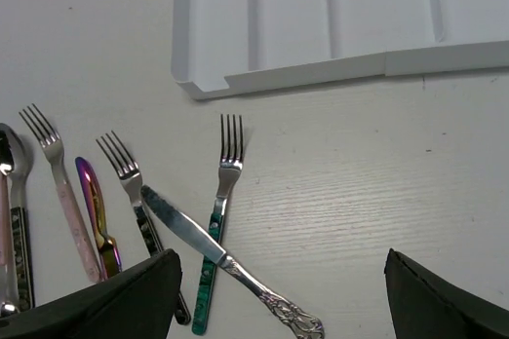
Which is nearer the gripper, the ornate handle at (231, 264) or the dark-handled fork at (134, 186)? The ornate handle
Which is nearer the gripper, the purple-and-gold knife at (95, 207) or the teal-handled fork at (218, 231)? The teal-handled fork
From the wrist camera, does the pink-handled fork at (65, 193) show up left or right of the gripper? Left
Depth reading at the pink-handled fork at (65, 193)? 41.1 centimetres
